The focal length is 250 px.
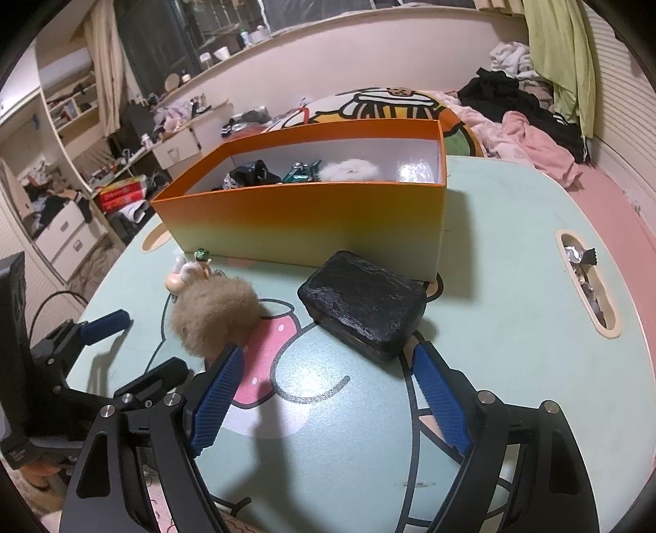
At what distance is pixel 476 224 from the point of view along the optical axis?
0.574 ft

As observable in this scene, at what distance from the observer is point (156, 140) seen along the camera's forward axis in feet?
4.19

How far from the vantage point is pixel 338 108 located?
0.30 m

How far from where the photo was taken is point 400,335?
0.349 ft

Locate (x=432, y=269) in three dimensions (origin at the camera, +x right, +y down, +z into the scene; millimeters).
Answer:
(63, -5, 141)

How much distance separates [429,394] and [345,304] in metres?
0.06

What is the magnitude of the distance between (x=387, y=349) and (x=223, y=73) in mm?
1790

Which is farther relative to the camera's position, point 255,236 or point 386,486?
point 255,236

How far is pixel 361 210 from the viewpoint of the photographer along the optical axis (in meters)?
0.13

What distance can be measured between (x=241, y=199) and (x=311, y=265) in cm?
6.8

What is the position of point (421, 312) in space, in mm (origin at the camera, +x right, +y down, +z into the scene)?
(45, 16, 115)

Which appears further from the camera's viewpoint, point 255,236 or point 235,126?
point 235,126

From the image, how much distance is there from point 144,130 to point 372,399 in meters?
2.21

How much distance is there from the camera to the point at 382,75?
3.270 feet

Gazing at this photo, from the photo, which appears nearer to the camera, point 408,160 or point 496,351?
point 496,351

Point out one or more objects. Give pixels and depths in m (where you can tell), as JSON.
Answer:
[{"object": "orange box", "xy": [312, 222], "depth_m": 0.144}, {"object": "white fluffy ball", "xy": [349, 170]}, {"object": "black block", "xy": [363, 304], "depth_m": 0.118}]

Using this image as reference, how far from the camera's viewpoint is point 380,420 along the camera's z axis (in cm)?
10.4

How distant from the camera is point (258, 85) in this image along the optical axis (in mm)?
1154
